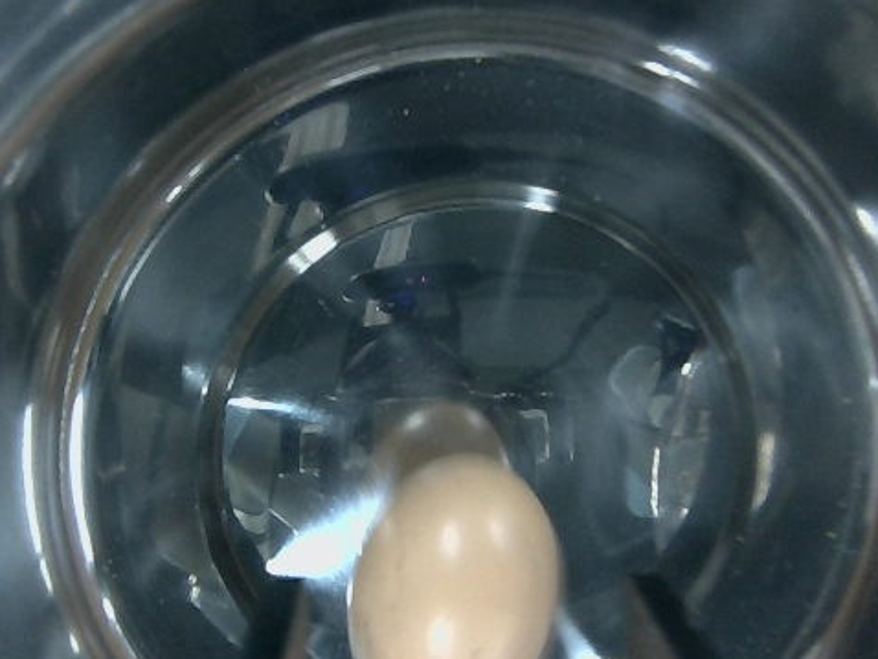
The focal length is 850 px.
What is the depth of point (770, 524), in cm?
20.8
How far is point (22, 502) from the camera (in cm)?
18.7
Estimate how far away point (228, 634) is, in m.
0.209
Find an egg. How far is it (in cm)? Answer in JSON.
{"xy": [458, 569], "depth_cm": 15.3}
